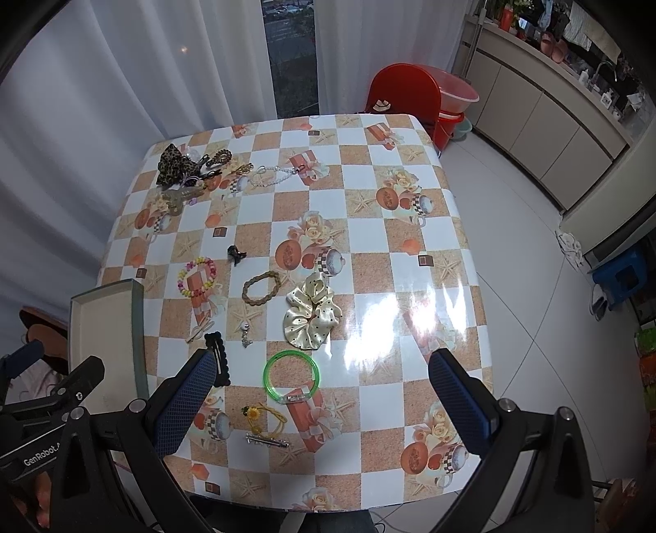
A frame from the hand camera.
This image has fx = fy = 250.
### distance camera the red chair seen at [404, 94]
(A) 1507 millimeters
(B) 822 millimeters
B

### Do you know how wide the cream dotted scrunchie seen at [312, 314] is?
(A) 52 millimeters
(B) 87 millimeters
B

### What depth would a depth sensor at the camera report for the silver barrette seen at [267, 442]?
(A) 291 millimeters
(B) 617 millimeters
A

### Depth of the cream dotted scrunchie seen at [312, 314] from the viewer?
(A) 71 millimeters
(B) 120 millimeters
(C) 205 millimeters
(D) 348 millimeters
D

